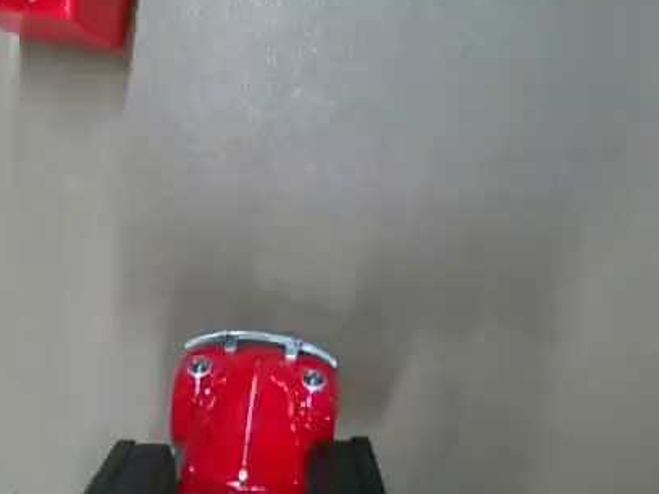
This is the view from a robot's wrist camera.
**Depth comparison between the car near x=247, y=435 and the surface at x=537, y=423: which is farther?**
The surface at x=537, y=423.

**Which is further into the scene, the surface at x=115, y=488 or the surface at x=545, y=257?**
The surface at x=545, y=257.

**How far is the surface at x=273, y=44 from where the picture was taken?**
Roughly 0.177 metres.

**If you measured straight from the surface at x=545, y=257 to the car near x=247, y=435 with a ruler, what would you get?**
Roughly 0.100 metres.

